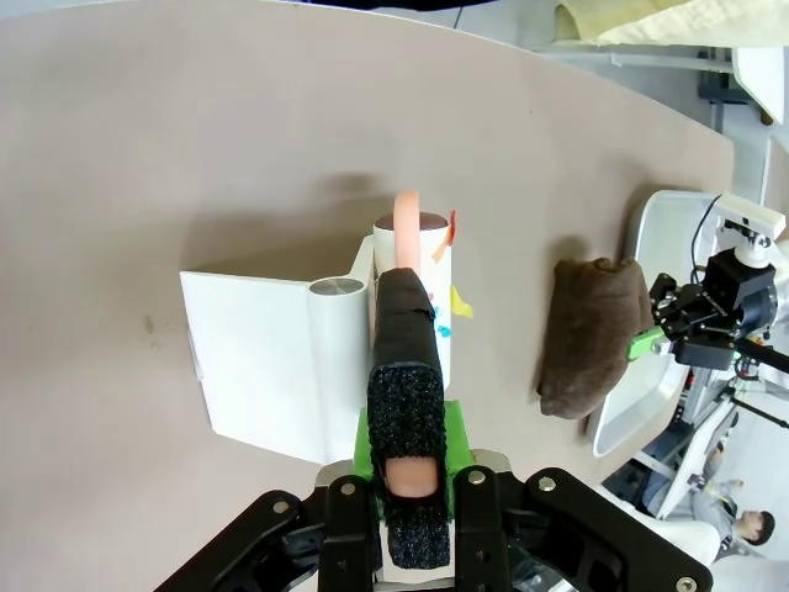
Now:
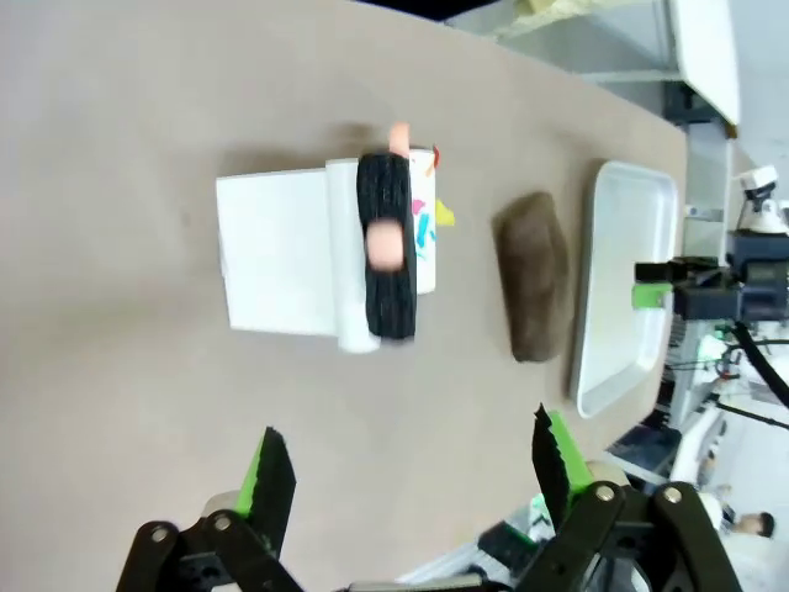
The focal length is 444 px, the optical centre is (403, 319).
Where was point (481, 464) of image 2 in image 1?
hidden
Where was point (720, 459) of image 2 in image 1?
[728, 450]
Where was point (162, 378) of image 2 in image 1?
[142, 480]
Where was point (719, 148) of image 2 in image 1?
[756, 134]
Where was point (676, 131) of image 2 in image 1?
[725, 140]
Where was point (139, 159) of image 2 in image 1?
[82, 254]
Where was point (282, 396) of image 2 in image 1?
[275, 483]
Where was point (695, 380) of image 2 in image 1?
[712, 377]
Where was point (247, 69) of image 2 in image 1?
[210, 119]
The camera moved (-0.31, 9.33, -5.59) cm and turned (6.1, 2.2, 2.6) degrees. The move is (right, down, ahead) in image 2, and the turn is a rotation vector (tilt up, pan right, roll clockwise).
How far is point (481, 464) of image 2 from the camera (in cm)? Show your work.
In image 1: hidden, so can't triangulate
Depth ~ 52.0 cm
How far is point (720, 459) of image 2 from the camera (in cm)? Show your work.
In image 1: (728, 450)
Lens distortion: too large to triangulate
Depth ~ 297.4 cm
